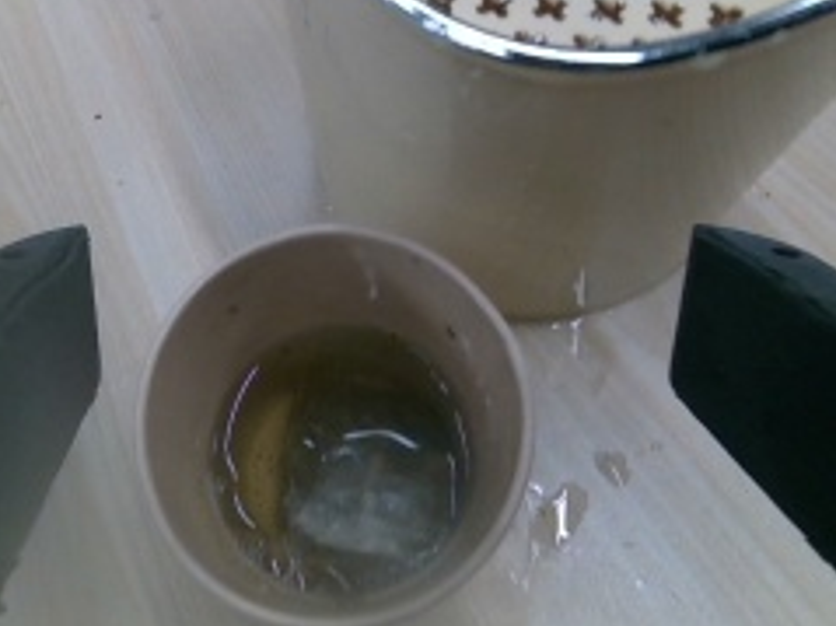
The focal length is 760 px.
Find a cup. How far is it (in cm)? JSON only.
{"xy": [337, 281], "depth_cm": 16.9}
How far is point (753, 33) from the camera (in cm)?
11.1
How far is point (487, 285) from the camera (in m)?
0.207
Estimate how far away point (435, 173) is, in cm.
16.3
